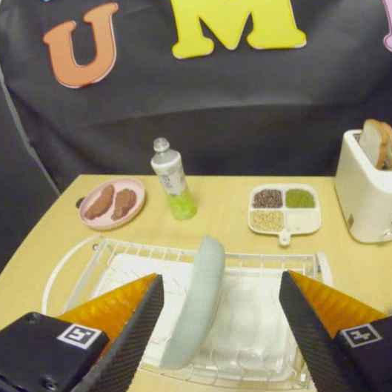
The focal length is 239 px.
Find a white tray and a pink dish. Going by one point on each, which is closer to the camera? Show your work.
White tray: at (284, 209), depth ~ 55.7 cm
Pink dish: at (112, 203), depth ~ 63.1 cm
Comparison: 55.7 < 63.1
Closer to the camera: white tray
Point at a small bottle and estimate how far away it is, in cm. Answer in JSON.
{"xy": [172, 179], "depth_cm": 48.6}
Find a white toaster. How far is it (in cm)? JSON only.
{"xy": [380, 196], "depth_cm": 35.2}
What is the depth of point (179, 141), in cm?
71.9
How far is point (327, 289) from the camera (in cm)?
11.3
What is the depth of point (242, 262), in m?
0.437
